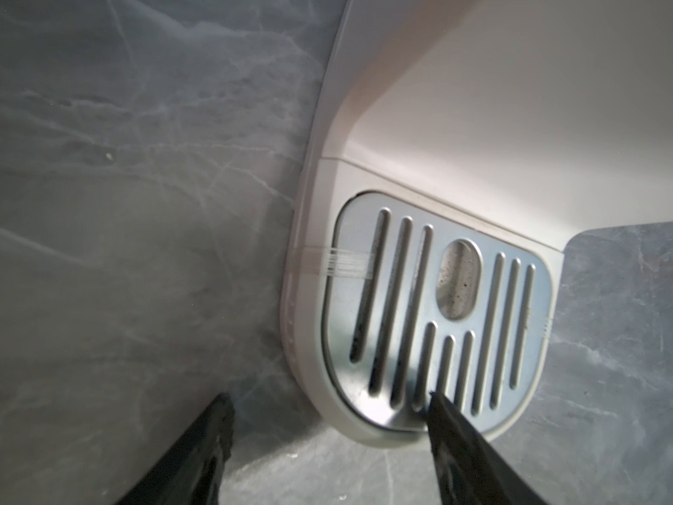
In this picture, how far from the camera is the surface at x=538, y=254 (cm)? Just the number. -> 12.0
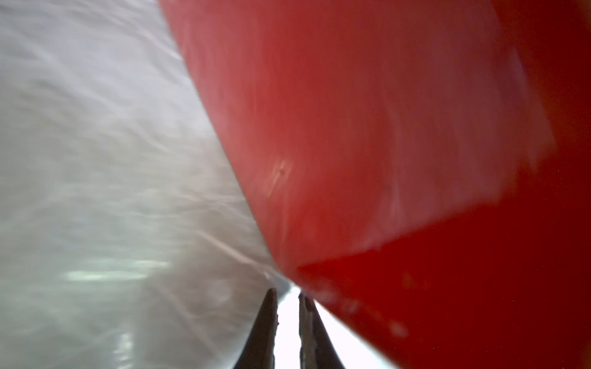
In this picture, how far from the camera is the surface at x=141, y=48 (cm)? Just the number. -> 8.5
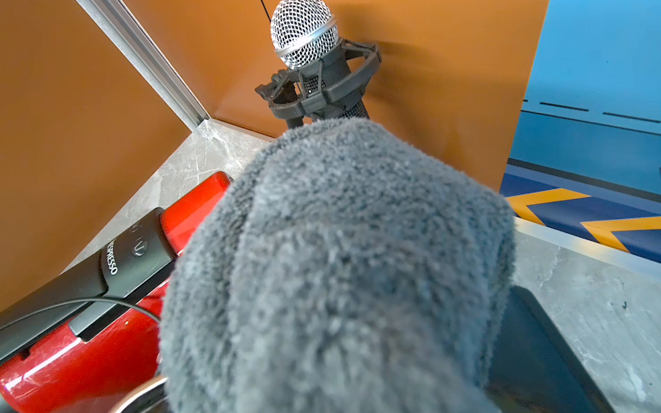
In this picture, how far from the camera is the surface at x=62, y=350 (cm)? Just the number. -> 21.2
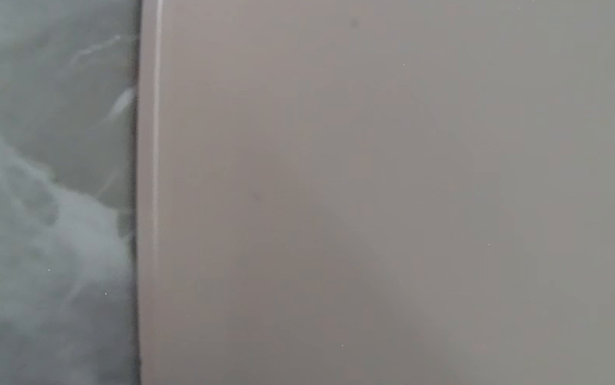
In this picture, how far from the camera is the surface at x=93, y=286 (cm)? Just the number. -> 9.6
